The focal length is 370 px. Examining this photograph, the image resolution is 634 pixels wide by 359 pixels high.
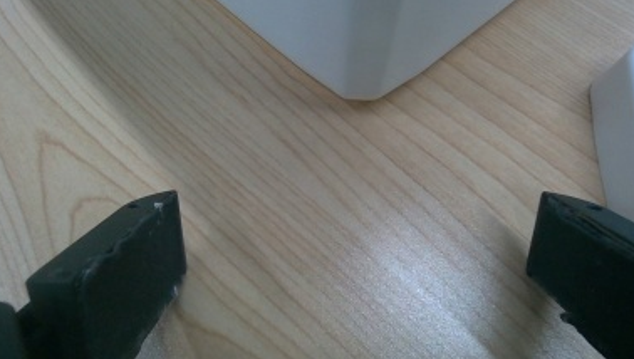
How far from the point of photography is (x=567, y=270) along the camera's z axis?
0.241ft

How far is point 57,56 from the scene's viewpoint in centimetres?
13.7

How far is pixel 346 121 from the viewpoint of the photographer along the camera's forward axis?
0.394ft

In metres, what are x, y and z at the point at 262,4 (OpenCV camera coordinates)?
(-0.016, -0.052, 0.108)

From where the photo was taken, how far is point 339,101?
124 millimetres

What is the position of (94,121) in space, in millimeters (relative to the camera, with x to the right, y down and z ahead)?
(-75, -19, 123)

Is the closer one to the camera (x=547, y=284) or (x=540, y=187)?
(x=547, y=284)

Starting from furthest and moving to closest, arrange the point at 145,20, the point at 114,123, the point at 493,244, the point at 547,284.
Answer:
the point at 145,20 → the point at 114,123 → the point at 493,244 → the point at 547,284

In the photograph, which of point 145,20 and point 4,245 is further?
point 145,20

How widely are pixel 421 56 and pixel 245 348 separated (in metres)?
0.095

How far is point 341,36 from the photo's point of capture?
8.7 cm

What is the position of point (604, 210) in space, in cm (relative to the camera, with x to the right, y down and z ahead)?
(6.0, 0.6, 7.4)

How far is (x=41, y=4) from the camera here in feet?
0.500

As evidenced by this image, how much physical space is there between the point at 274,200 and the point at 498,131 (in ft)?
0.248

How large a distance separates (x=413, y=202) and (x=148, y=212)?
0.231 feet

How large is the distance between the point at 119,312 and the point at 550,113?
5.29 inches

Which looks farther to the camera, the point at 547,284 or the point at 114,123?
the point at 114,123

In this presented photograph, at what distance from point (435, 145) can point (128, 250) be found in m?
0.090

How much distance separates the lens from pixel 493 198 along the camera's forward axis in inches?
4.20

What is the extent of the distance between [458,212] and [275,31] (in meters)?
0.077

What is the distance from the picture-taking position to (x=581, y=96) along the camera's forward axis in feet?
0.405

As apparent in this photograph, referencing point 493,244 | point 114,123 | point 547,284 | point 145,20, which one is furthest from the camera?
point 145,20

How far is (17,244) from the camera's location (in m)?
0.104
